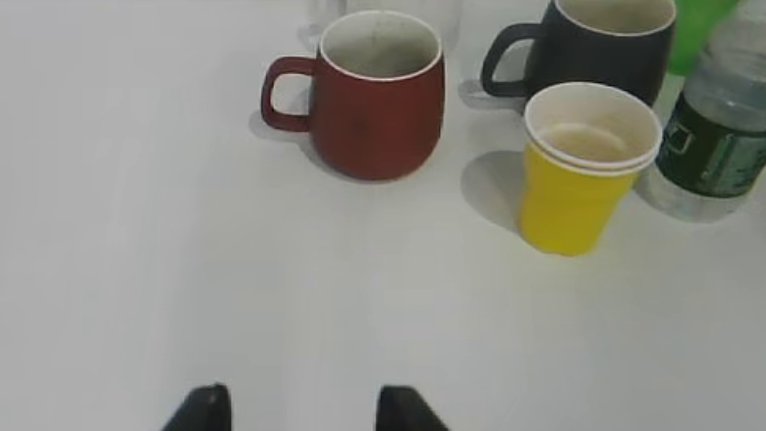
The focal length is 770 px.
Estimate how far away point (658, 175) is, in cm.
48.4
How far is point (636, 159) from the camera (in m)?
0.408
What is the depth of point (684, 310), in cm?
43.5
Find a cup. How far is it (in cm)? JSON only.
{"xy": [375, 115], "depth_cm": 46.9}
